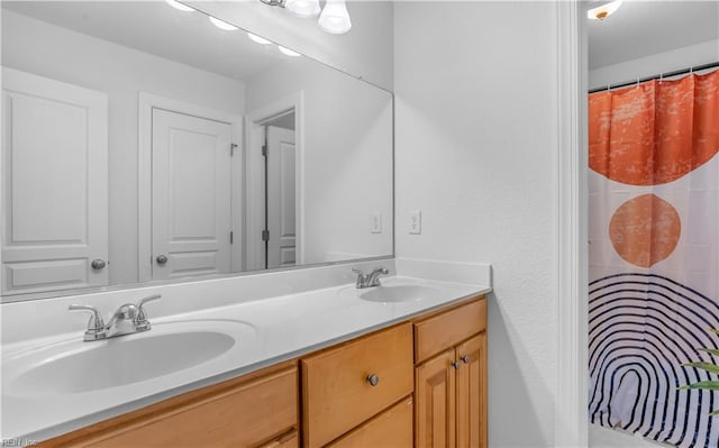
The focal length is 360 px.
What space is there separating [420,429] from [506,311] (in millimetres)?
600

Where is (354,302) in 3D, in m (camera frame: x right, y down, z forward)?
(-0.02, 0.27, 1.24)

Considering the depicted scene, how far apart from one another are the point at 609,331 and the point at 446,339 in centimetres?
152

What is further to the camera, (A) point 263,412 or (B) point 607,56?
(B) point 607,56

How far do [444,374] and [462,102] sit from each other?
1119mm

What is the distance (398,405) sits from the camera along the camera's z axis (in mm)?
1027

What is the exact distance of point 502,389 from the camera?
1.45 metres

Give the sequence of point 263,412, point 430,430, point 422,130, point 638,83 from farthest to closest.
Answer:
point 638,83 > point 422,130 > point 430,430 > point 263,412

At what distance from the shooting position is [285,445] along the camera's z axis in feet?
2.43

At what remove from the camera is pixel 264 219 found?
4.37 ft

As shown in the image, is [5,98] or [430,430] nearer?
[5,98]

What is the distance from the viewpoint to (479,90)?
1.52 metres

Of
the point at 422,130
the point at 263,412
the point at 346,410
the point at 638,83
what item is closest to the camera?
the point at 263,412

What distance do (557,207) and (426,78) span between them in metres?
0.85

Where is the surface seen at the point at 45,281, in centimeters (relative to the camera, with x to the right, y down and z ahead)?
(-77, 14, 88)

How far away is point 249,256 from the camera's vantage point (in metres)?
1.27

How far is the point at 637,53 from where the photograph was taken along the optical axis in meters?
2.17

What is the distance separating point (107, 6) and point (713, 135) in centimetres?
268

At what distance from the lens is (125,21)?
3.32 ft

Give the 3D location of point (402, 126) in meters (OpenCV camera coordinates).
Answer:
(0.22, -0.49, 1.79)

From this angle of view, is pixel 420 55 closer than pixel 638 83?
Yes

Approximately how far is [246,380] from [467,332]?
909 millimetres

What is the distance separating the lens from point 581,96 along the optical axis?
129 cm
